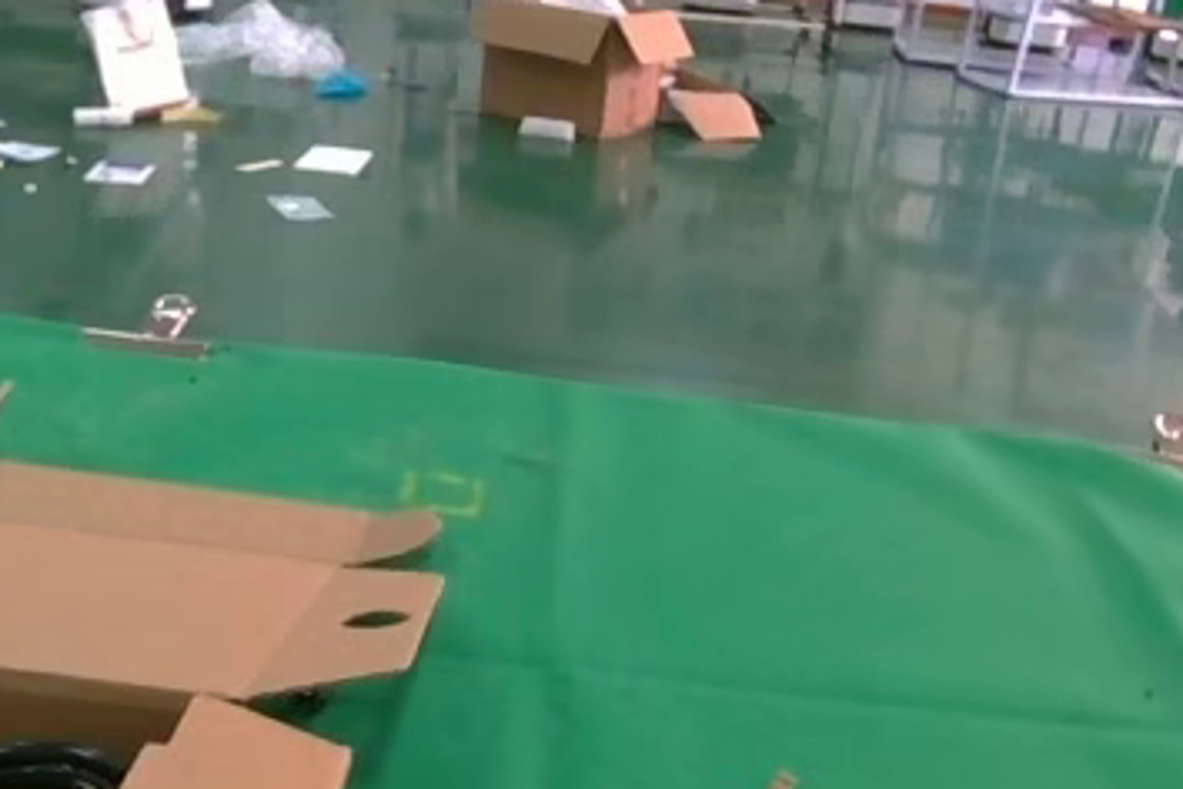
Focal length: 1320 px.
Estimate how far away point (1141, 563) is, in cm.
61.8
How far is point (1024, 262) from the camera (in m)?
3.764
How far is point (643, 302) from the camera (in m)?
3.232
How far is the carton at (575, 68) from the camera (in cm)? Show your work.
Real span ≈ 57.4 cm
Endpoints: (487, 59), (660, 78)
Span in the image = √((660 − 487)² + (78 − 59)²) = 174 px
Depth = focal length × real span / span in the image = 1320 × 57.4 / 174 = 435.4 cm
